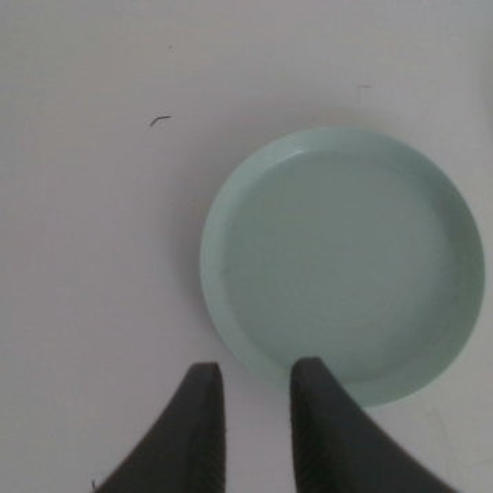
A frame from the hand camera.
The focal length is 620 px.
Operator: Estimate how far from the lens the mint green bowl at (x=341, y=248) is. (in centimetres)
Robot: 42.4
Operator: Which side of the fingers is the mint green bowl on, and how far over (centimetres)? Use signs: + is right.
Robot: +6.5
